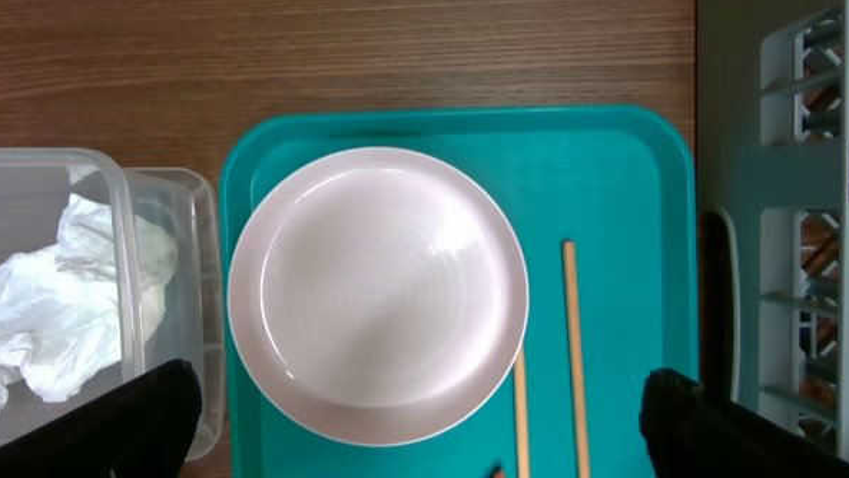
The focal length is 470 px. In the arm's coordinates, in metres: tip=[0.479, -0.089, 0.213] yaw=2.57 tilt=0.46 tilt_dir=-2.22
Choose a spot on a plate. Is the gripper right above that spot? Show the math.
Plate: pixel (378, 289)
Where the gripper would land: (408, 272)
Gap right in the image ≈ -0.020 m
Gap up in the image ≈ -0.012 m
Image right, in the arm's axes = (cos(yaw), sin(yaw)) = (cos(2.57), sin(2.57)) = (-0.841, 0.541)
Image up, in the arm's axes = (-sin(yaw), cos(yaw)) = (-0.541, -0.841)
Move = gap right × image right + gap up × image up = -0.020 × (-0.841, 0.541) + (-0.012) × (-0.541, -0.841) = (0.023, -0.001) m
New position = tip + move = (0.479, -0.089) + (0.023, -0.001) = (0.502, -0.090) m
Length of the move = √(0.023² + (-0.001)²) = 0.023 m
Lined up (within 0.02 m)? 0.023 ≥ 0.02, so no
